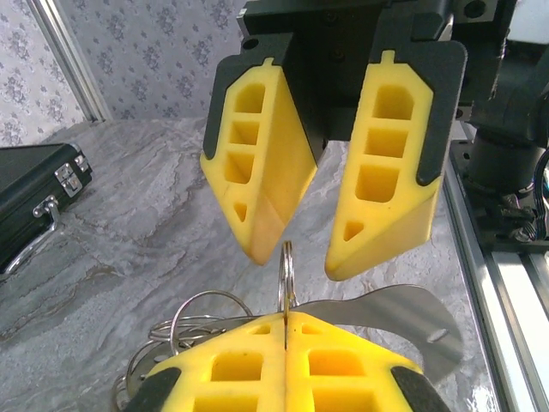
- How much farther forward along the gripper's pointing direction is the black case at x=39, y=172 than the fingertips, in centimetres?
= 31.7
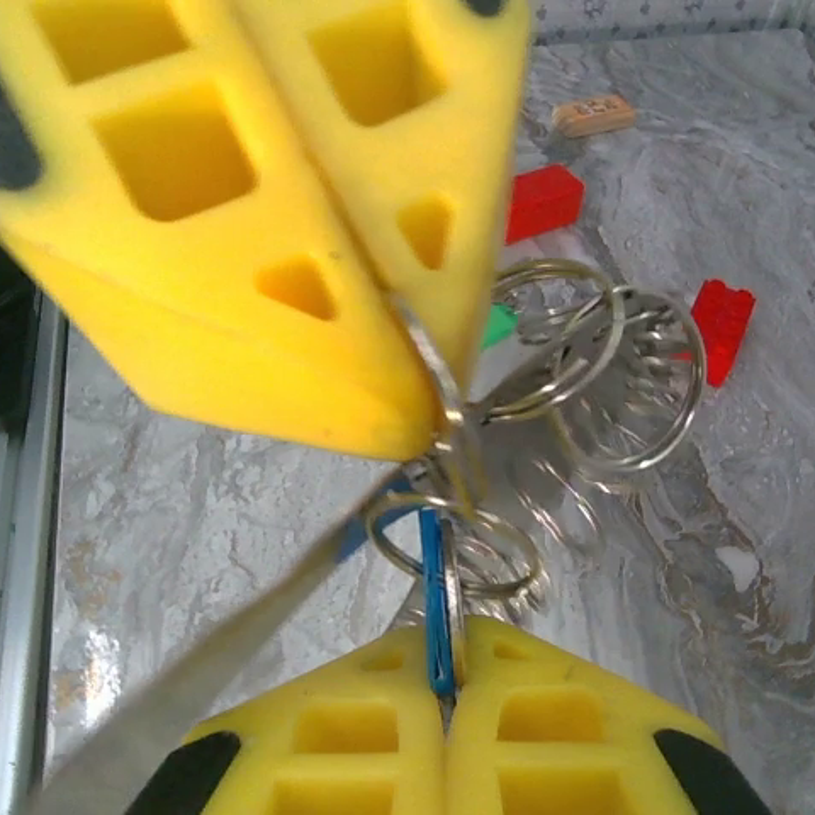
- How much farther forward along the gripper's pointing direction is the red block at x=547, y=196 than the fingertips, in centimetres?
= 37.2
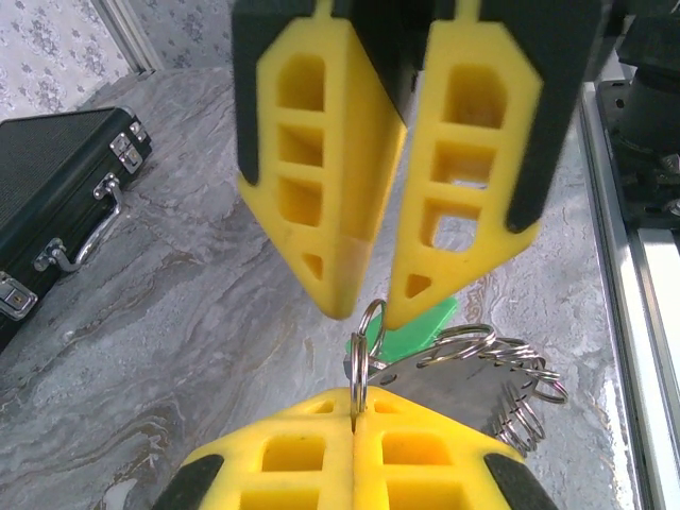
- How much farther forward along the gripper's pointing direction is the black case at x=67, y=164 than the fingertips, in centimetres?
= 34.0
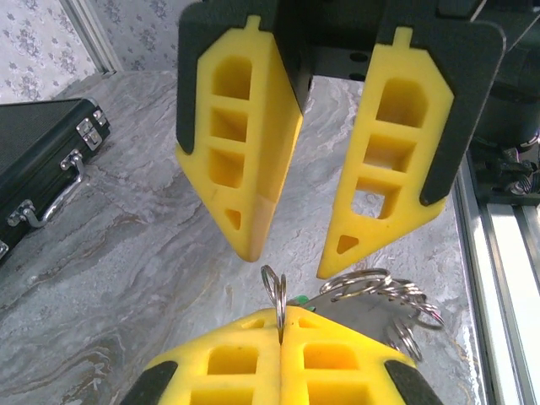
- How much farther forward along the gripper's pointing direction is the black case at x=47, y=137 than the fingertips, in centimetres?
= 33.9
